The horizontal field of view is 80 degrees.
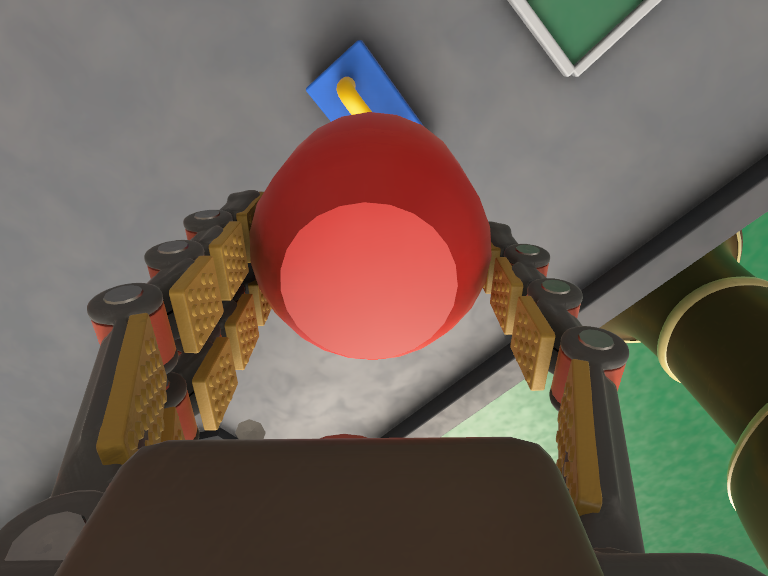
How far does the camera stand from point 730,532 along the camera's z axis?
2036 millimetres

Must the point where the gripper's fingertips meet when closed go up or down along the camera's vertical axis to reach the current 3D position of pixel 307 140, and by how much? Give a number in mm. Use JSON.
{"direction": "up", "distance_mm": 42}

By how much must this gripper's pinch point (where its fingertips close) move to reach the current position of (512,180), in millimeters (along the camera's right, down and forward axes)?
(114, -83, 225)

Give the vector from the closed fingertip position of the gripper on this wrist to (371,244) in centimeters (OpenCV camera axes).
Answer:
(0.1, -0.3, -4.0)

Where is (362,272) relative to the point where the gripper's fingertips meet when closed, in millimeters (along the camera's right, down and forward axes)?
(-2, 5, -36)

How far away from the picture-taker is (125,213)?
1.333ft

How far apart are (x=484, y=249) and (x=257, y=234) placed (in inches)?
2.80

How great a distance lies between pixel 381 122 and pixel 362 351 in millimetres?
76

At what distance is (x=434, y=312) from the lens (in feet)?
0.46

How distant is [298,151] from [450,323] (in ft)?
0.24

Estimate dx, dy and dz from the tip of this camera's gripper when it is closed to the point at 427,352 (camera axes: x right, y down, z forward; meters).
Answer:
(0.050, 0.076, 0.311)

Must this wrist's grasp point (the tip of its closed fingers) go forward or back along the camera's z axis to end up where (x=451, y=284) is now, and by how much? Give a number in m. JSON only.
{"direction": "back", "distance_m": 0.034}

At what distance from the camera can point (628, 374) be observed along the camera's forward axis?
161.2 centimetres

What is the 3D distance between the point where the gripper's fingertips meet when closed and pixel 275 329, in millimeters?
319

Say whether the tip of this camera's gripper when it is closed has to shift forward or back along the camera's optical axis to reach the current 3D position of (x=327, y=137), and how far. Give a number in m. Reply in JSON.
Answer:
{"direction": "back", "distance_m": 0.028}

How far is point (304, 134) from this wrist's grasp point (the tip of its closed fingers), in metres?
0.24

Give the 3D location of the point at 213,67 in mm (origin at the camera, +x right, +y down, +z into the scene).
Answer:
(-130, -168, 351)

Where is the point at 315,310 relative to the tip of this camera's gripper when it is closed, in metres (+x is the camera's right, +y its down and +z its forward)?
(-0.016, 0.016, -0.030)

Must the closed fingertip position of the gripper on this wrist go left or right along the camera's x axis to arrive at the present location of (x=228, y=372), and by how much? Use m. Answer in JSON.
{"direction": "left", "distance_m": 0.041}

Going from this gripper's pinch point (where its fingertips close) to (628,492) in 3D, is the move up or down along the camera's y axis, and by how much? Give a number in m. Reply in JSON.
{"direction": "down", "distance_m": 0.044}
